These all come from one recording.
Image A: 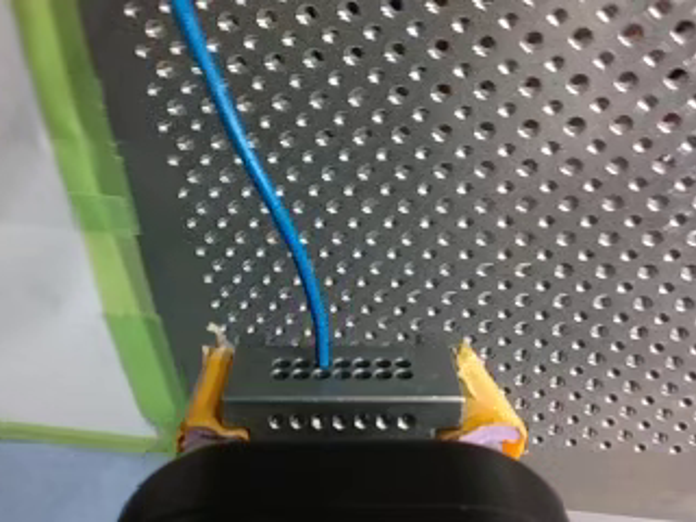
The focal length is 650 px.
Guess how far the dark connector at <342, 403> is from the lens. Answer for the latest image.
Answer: 4.3 in
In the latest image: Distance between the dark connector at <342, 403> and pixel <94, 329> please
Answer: 15.8 in
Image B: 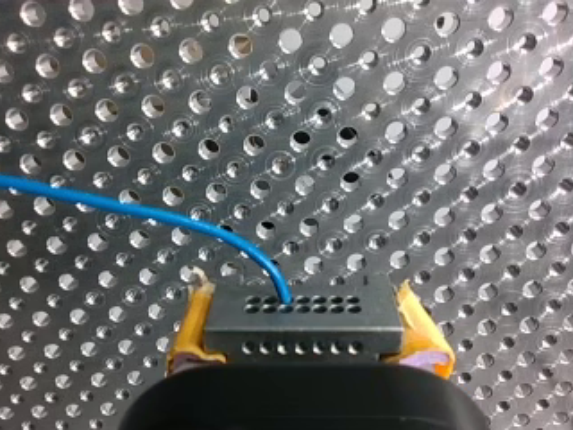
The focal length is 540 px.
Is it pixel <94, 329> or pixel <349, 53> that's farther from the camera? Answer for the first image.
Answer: Pixel <94, 329>
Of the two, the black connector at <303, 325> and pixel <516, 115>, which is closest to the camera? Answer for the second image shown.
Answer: The black connector at <303, 325>
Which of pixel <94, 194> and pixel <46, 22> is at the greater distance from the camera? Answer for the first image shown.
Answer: Pixel <94, 194>
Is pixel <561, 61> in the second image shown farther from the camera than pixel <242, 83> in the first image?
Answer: No
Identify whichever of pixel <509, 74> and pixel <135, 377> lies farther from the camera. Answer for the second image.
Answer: Pixel <135, 377>
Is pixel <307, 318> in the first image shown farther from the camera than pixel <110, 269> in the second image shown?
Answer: Yes
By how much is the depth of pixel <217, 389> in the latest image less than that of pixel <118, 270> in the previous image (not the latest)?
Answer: 13.6 in
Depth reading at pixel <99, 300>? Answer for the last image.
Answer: 10.7 in
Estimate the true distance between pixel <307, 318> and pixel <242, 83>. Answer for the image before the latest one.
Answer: 6.0 in
